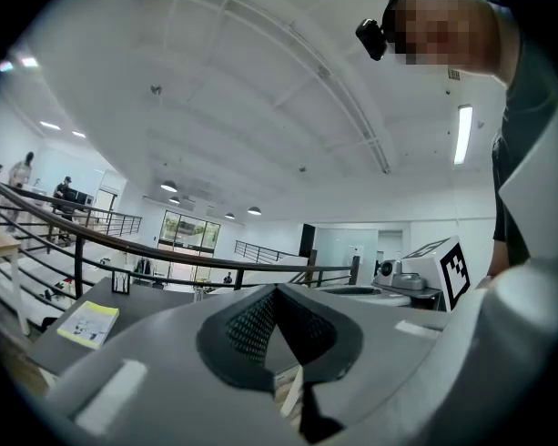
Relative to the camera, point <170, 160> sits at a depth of 13.2 ft.
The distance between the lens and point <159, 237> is 18.3 ft.
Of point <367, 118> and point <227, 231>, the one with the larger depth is point <227, 231>.
